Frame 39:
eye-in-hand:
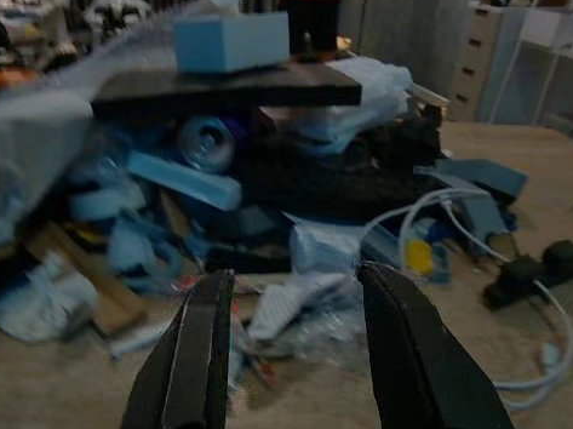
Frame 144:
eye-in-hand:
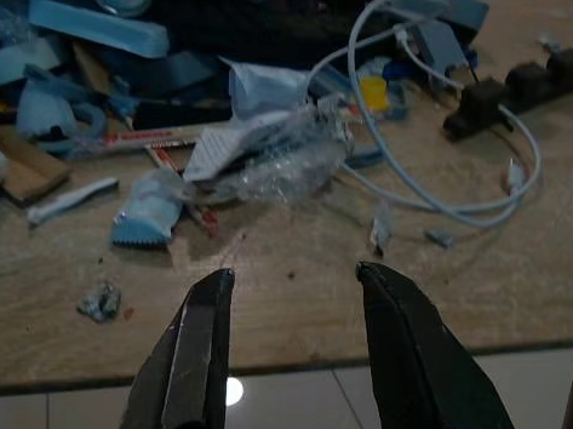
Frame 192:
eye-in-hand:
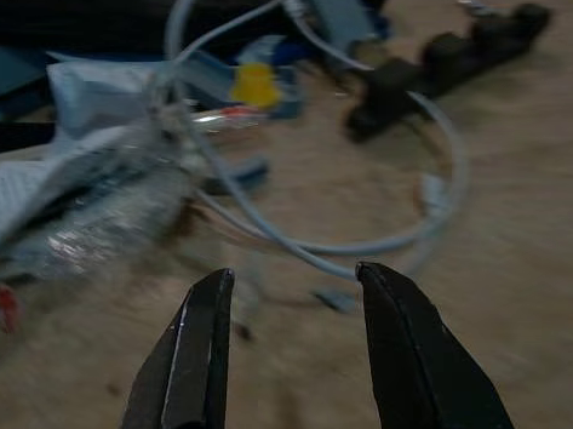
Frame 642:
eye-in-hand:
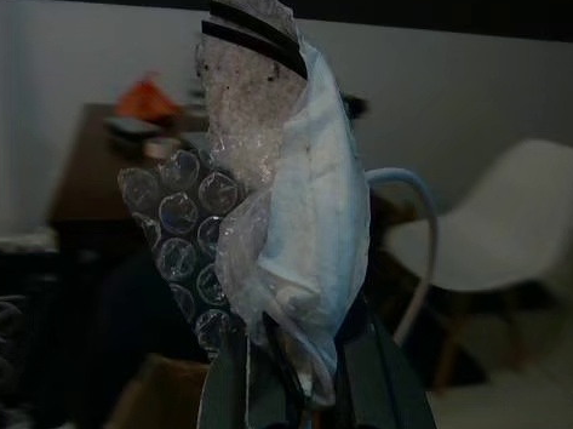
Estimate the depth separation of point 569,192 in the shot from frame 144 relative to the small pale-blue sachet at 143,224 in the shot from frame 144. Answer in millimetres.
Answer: Behind the small pale-blue sachet at 143,224 in the shot from frame 144, at a greater camera distance, sits point 569,192 in the shot from frame 144, by 58 millimetres.
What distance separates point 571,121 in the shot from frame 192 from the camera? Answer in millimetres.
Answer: By my estimate, point 571,121 in the shot from frame 192 is 308 millimetres from the camera.
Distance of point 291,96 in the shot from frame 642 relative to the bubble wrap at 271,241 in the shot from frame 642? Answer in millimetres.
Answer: Taking depth into account, the bubble wrap at 271,241 in the shot from frame 642 and point 291,96 in the shot from frame 642 are 48 millimetres apart.
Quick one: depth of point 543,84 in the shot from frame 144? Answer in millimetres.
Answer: The camera is separated from point 543,84 in the shot from frame 144 by 407 millimetres.
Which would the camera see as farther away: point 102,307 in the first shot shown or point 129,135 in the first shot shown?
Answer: Of point 102,307 in the first shot shown and point 129,135 in the first shot shown, the more distant from the viewpoint is point 129,135 in the first shot shown.
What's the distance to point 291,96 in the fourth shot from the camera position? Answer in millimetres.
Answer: The camera sees point 291,96 in the fourth shot at a depth of 112 millimetres.
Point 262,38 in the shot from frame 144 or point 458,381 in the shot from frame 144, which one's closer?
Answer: Comparing how far point 458,381 in the shot from frame 144 and point 262,38 in the shot from frame 144 are from the camera, the nearer is point 458,381 in the shot from frame 144.
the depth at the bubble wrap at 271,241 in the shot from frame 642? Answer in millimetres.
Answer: The scene depth at the bubble wrap at 271,241 in the shot from frame 642 is 75 millimetres.
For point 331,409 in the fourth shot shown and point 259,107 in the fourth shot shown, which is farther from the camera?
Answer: Comparing how far point 331,409 in the fourth shot shown and point 259,107 in the fourth shot shown are from the camera, the farther is point 259,107 in the fourth shot shown.
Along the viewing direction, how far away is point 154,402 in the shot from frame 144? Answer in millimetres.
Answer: Point 154,402 in the shot from frame 144 appears at a camera distance of 70 millimetres.
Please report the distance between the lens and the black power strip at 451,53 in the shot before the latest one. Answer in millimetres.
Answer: The estimated depth of the black power strip at 451,53 in the shot before the latest one from the camera is 307 millimetres.
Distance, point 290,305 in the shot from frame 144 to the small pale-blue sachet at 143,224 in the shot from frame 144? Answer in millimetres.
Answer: Measured point to point, point 290,305 in the shot from frame 144 and the small pale-blue sachet at 143,224 in the shot from frame 144 are 96 millimetres apart.
